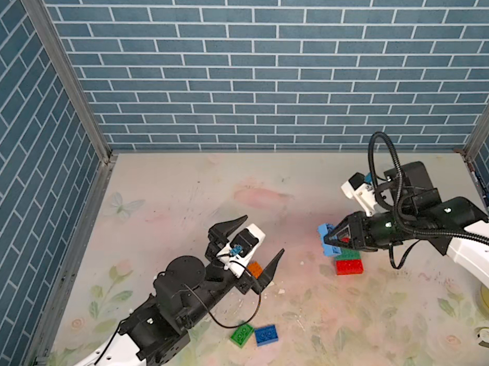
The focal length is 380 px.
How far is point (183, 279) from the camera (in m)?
0.540
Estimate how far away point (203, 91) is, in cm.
109.2
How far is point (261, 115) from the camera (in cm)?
116.6
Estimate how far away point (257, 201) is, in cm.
111.2
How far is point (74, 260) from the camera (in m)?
1.015
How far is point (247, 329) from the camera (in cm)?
86.2
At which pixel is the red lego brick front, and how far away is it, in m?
(343, 266), 0.939 m
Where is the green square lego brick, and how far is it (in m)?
(242, 332), 0.857 m
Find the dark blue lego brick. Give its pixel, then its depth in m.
(264, 336), 0.859 m
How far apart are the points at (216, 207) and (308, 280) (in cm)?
33.5
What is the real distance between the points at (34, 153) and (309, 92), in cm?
72.0
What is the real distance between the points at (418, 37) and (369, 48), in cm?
12.2
